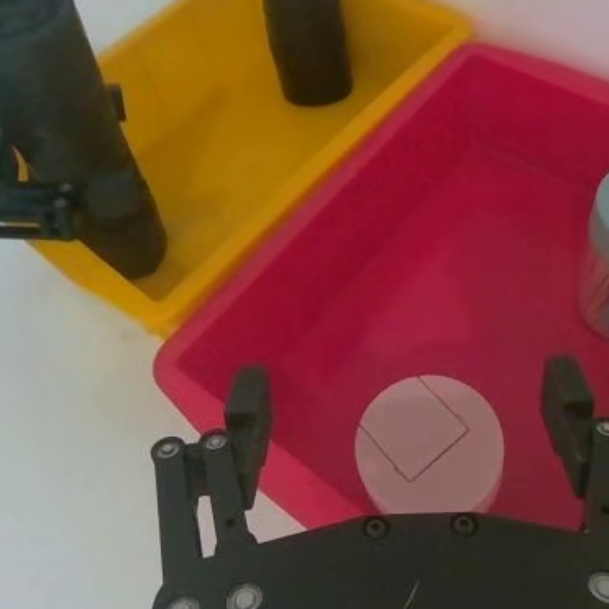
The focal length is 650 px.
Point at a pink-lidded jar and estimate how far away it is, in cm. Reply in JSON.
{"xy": [424, 440], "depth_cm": 21.2}
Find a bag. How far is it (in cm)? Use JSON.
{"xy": [58, 127], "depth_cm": 25.8}
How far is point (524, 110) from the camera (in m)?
0.345
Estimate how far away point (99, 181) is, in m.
0.280
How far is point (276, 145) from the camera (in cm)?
41.0
